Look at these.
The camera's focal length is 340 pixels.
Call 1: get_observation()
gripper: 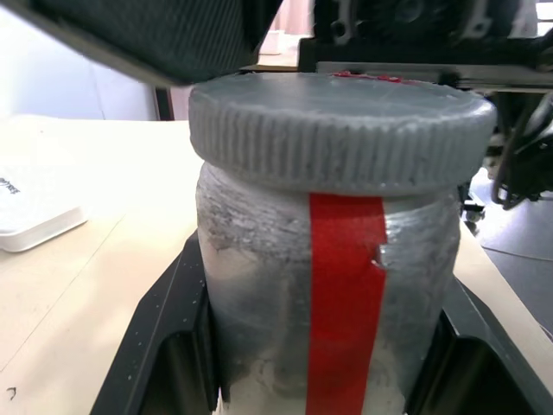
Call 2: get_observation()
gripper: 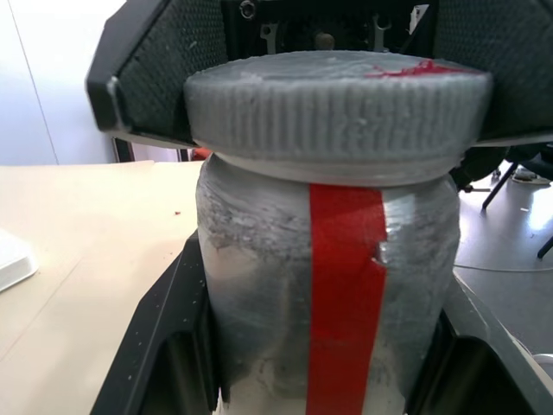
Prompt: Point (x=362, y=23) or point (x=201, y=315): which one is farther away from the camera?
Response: point (x=362, y=23)

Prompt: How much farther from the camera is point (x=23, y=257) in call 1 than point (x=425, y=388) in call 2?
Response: 0.268 m

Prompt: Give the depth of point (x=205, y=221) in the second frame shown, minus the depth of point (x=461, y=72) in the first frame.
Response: -0.044 m

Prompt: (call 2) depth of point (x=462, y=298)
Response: 0.065 m

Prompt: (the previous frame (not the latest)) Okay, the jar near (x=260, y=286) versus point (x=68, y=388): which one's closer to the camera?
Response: the jar near (x=260, y=286)

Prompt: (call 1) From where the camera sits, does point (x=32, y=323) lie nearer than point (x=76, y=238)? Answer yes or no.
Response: yes

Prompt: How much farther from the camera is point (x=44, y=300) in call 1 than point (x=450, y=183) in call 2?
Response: 0.226 m

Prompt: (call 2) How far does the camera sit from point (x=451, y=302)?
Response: 0.064 m

